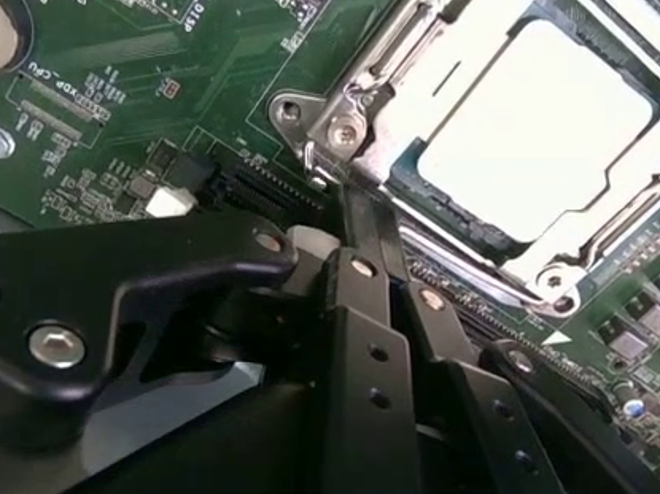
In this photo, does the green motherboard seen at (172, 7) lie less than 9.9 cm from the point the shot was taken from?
No

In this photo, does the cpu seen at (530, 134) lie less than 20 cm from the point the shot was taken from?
Yes

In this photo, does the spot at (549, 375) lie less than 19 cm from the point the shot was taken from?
Yes

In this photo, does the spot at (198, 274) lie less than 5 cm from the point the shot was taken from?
No

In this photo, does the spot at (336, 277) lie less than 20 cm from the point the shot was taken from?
Yes

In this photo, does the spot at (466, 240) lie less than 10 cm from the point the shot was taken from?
No

